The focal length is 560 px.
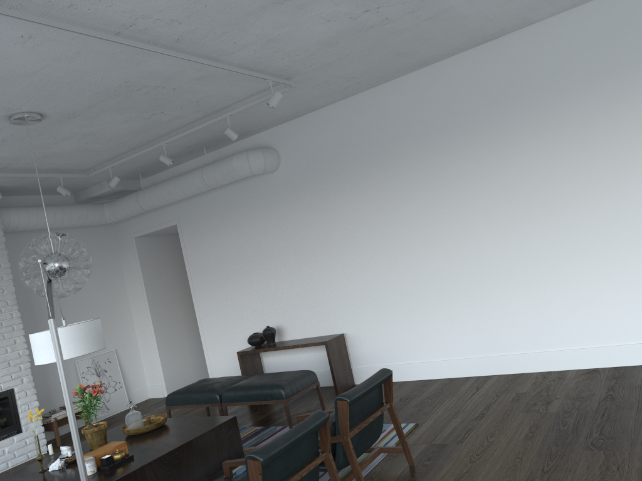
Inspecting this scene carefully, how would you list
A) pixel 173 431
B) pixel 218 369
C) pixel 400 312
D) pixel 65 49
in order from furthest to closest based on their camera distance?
1. pixel 218 369
2. pixel 400 312
3. pixel 173 431
4. pixel 65 49

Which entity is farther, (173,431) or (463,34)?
(463,34)

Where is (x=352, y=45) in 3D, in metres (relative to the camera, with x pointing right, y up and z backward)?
(0.26, 1.64, -4.67)

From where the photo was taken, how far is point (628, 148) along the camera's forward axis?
4.82m

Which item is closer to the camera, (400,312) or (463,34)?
(463,34)

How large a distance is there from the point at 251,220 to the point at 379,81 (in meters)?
2.42

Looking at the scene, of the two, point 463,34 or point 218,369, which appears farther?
point 218,369

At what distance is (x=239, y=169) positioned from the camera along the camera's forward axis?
261 inches

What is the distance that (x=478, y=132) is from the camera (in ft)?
18.0

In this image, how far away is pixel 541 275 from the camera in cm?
530

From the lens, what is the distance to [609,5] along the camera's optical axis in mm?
4796

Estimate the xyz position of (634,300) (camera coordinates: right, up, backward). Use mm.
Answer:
(2763, -534, -4906)

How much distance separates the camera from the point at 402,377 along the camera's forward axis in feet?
20.3

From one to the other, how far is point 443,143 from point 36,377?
584 centimetres

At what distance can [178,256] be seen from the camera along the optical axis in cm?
903

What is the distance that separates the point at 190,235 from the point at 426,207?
3.48 m

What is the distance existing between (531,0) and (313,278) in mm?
3722

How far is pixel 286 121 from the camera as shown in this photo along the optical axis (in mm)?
6685

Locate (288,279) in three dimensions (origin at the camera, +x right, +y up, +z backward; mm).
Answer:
(-401, -487, -6905)

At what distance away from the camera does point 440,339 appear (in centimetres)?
591

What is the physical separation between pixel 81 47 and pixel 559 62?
4.00 m

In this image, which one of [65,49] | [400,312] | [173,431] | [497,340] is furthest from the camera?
[400,312]

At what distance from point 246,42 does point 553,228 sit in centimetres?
323
